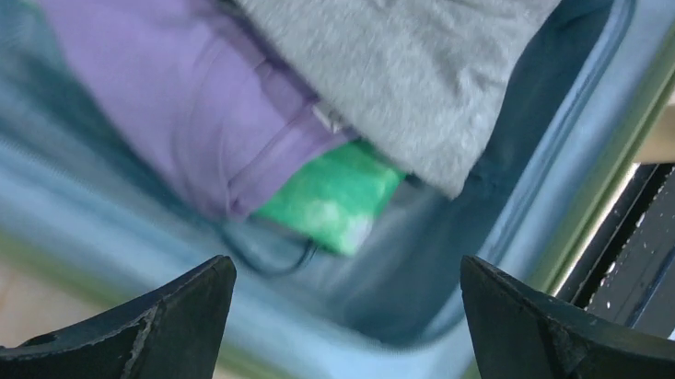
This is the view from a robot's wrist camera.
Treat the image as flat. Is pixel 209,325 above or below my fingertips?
Pixel 209,325 appears below the fingertips in the image.
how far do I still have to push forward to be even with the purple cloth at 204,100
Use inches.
4.6 in or so.
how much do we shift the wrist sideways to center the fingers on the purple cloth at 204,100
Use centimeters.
8.1 cm left.
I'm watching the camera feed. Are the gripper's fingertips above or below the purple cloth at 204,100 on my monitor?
In the picture, the gripper's fingertips are below the purple cloth at 204,100.
